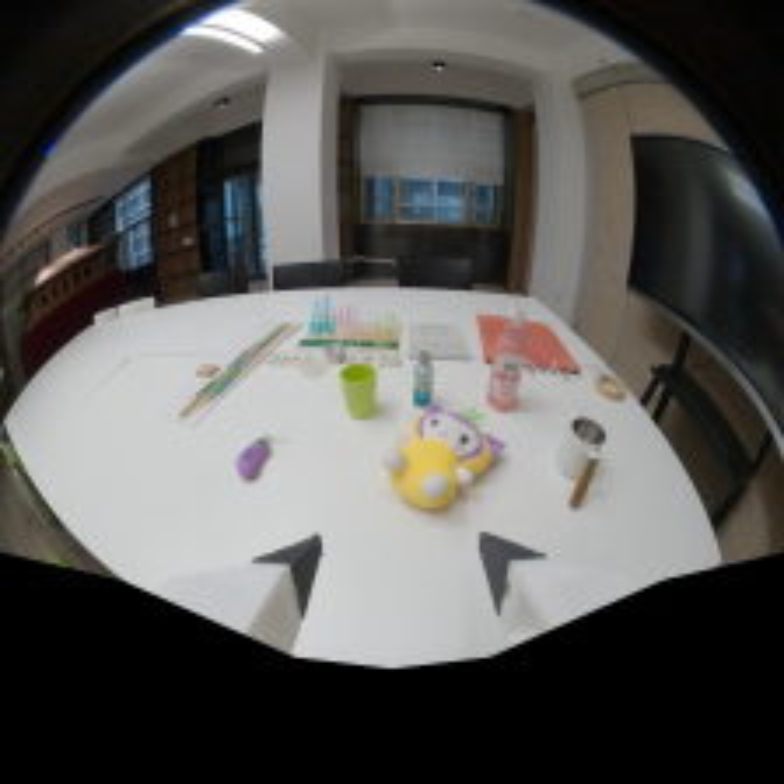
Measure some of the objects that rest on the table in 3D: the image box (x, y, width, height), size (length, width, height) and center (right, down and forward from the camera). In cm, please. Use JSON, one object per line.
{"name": "yellow plush toy", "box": [385, 406, 119, 102], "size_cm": [18.2, 12.4, 8.6], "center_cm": [7.5, 10.2, 46.0]}
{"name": "purple eggplant toy", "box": [234, 434, 36, 46], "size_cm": [8.7, 3.6, 3.2], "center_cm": [-23.7, 11.7, 48.7]}

